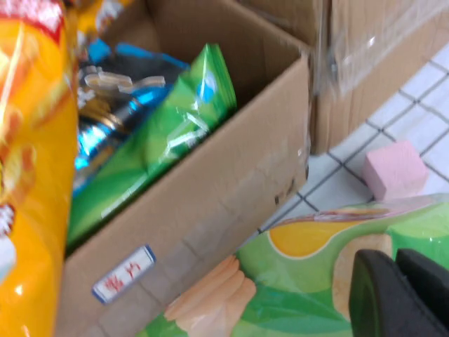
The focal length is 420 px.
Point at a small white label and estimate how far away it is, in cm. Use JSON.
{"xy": [123, 274], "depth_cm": 25.5}
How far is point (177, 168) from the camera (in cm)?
22.7
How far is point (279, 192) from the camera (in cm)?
34.9
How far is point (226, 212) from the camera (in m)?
0.302
